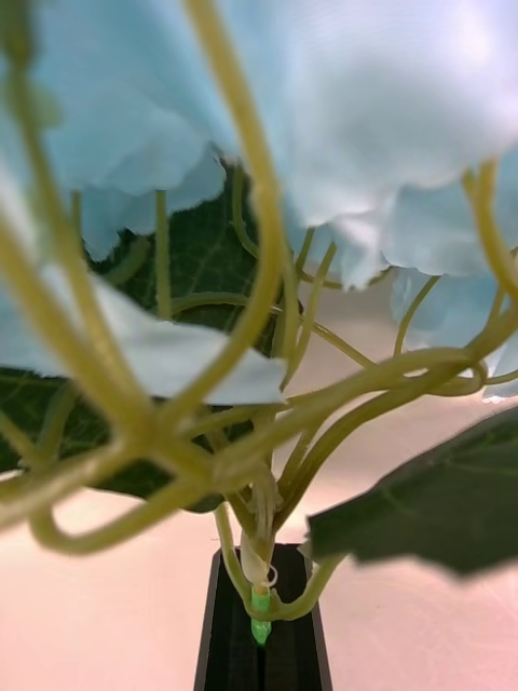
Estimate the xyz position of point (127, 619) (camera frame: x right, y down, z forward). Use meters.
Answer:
(-0.042, 0.092, 0.142)

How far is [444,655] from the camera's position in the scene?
0.121 metres

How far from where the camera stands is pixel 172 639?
14.0 centimetres

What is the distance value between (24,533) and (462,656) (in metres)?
0.142

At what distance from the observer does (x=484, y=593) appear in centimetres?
11.5

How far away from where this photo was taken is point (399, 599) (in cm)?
12.0

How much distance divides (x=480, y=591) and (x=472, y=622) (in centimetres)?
1.0

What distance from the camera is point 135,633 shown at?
142 millimetres

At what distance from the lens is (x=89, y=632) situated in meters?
0.146

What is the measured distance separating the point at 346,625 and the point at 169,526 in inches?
2.39

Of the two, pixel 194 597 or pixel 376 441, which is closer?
pixel 376 441

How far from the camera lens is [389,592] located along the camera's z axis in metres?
0.120

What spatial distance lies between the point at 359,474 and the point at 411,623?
1.87 inches

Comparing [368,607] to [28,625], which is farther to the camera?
[28,625]

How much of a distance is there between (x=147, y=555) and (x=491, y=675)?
10.6 centimetres

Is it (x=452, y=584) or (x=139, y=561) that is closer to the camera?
(x=452, y=584)

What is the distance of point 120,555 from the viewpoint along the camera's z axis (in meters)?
0.137

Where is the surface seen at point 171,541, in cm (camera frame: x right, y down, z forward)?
(-2.6, 6.1, 13.2)

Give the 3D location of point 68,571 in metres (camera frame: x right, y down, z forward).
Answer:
(-0.063, 0.077, 0.143)

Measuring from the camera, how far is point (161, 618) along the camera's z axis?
139mm
